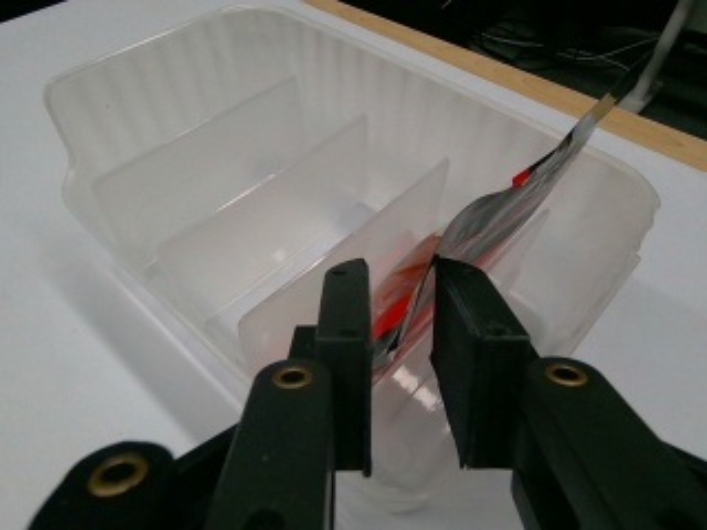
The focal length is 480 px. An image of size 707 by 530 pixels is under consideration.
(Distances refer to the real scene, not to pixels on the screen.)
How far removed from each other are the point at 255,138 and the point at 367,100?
6.8 cm

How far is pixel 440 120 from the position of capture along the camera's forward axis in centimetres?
22.7

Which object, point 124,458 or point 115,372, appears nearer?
point 124,458

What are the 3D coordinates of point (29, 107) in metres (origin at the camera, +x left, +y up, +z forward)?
(0.238, 0.116, 0.355)

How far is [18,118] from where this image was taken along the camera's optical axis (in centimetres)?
34.6

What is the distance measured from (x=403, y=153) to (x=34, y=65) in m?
0.33

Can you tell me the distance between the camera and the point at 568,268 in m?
0.22

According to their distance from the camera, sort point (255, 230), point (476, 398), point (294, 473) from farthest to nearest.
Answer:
1. point (255, 230)
2. point (476, 398)
3. point (294, 473)

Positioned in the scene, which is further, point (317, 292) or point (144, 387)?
point (144, 387)

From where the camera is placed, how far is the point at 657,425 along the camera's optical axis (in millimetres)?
212

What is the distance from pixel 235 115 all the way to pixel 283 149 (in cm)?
4.4

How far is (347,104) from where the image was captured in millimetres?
260

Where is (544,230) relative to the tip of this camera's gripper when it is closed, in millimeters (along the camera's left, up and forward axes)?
(-76, 22, 104)

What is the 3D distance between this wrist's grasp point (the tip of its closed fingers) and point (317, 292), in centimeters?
8.0

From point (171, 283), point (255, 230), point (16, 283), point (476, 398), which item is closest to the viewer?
point (476, 398)

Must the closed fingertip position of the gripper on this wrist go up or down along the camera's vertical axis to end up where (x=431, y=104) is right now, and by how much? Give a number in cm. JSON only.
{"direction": "up", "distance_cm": 8.2}

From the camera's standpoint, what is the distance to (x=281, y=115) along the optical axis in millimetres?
276

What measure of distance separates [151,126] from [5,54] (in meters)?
0.26

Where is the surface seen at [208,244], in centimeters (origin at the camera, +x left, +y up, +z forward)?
(6.4, 0.9, 21.2)

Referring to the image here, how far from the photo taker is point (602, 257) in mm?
195

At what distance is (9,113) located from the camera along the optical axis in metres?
0.35

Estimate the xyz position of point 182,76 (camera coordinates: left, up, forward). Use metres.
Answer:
(0.089, 0.099, 0.251)

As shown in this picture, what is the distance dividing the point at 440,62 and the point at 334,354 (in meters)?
0.39

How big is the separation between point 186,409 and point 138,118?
14.7 cm

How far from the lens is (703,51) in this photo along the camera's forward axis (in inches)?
61.92

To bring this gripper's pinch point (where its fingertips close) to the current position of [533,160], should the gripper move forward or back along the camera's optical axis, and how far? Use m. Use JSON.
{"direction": "forward", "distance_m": 0.092}

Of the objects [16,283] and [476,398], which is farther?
[16,283]
